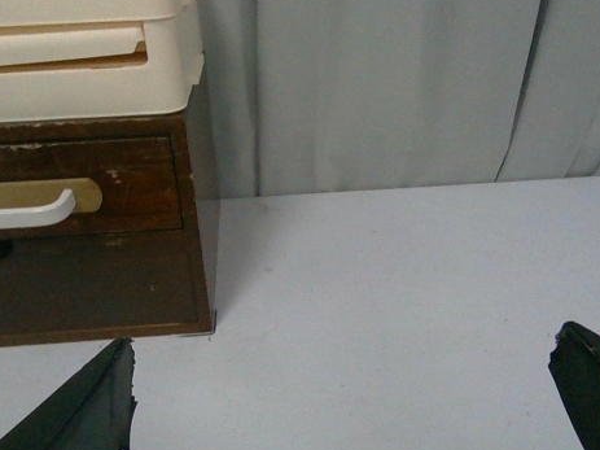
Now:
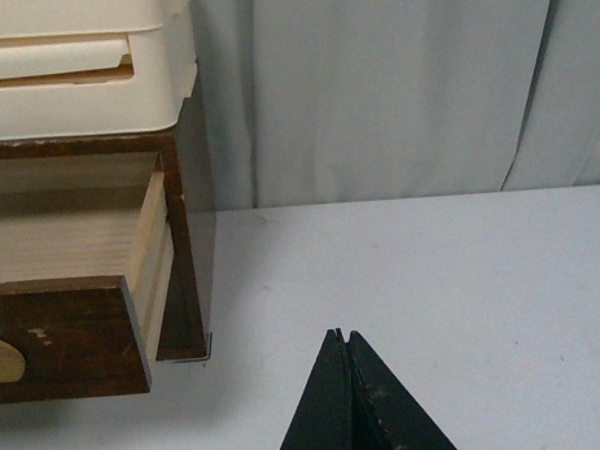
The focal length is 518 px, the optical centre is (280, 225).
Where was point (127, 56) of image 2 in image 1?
[142, 43]
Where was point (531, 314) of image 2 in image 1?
[521, 295]
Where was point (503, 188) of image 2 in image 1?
[497, 179]
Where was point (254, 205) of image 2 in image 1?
[257, 193]
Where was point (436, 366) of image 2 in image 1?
[429, 341]
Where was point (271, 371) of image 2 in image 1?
[273, 345]
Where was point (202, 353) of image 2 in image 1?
[208, 327]
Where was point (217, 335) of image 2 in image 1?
[221, 313]
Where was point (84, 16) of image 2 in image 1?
[103, 5]
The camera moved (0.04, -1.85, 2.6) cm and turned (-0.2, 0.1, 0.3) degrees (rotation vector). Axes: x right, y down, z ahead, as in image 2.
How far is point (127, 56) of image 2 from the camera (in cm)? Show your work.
Same point in image 1: (142, 43)
Lens distortion: small
With the camera's turn undone = (142, 43) rotated by (0.2, -0.1, -0.3) degrees = (140, 42)
Parallax in y = 42 - 56 = -14 px
Pixels from centre = 42 - 225 = -183 px
Depth = (focal length * move down - pixels from centre * move ahead) / parallax = (518 * (-1.85) - (-183) * 2.6) / (-14) = (-958.3 - (-475.8)) / (-14) = -482.5 / (-14) = 34.5 cm
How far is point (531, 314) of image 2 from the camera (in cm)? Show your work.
Same point in image 1: (521, 295)
Lens distortion: small
With the camera's turn undone = (521, 295) rotated by (0.2, -0.1, -0.3) degrees = (520, 292)
Parallax in y = 292 - 314 = -22 px
Pixels from centre = 292 - 225 = 67 px
Depth = (focal length * move down - pixels from centre * move ahead) / parallax = (518 * (-1.85) - 67 * 2.6) / (-22) = (-958.3 - 174.2) / (-22) = -1132.5 / (-22) = 51.5 cm
